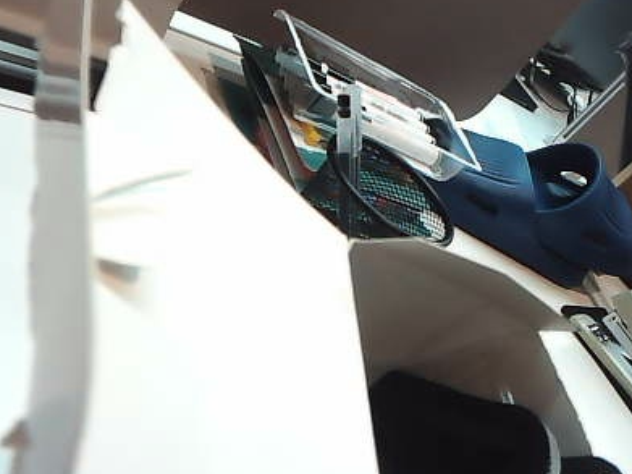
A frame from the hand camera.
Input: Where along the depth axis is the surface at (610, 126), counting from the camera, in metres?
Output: Depth: 0.908 m.
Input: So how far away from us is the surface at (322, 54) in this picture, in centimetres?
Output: It's about 56.3 cm away.
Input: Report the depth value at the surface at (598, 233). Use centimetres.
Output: It's roughly 70.4 cm from the lens.
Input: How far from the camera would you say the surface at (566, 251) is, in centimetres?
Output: 71.0 cm, roughly.
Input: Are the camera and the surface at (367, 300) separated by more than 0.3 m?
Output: No
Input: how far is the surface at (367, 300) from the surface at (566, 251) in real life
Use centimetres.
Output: Around 55.6 cm, point to point.
